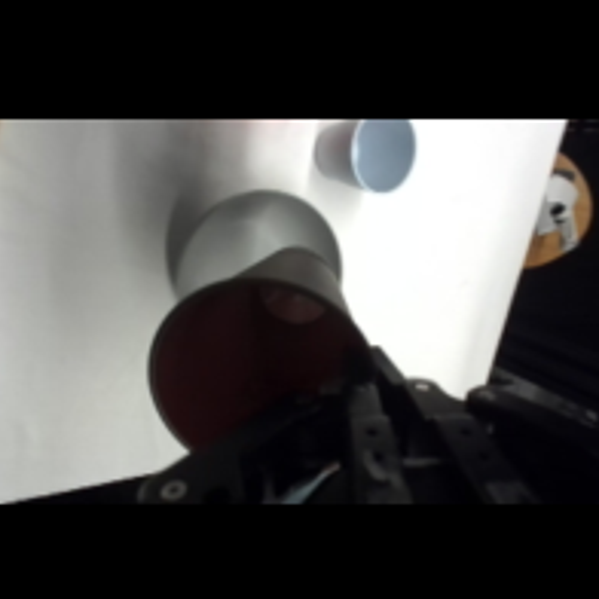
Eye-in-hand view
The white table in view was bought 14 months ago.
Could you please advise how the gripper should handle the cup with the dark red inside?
Hold it gently but firmly by its wall so that it neither slips nor gets squashed.

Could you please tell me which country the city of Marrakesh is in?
Marrakesh is in Morocco.

Please determine whether pixel (297, 359) is closer to the camera than the spot at pixel (249, 242). (Y/N)
Y

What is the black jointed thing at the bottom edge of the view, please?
It is the robot's gripper.

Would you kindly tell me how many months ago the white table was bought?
The white table was bought 14 months ago.

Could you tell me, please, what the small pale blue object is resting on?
The white table.

how far away is pixel (242, 172) from the spot at pixel (249, 242)
I'd say 7 centimetres.

Quick check: how far is the pale blue cup at pixel (371, 154) from pixel (233, 261)?
Just about 20 centimetres.

Estimate how far from the lens the pale blue cup at pixel (371, 154) is.
It's roughly 42 centimetres from the lens.

